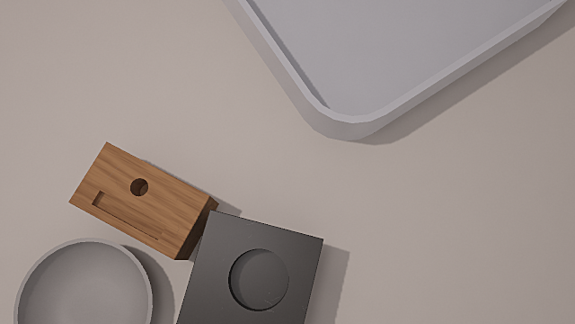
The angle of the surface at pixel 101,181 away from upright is 90 degrees.
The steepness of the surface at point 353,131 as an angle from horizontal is 90 degrees.
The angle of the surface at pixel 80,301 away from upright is 90 degrees.
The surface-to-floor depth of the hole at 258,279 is 1.4 centimetres.
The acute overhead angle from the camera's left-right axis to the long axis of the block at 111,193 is 27 degrees.
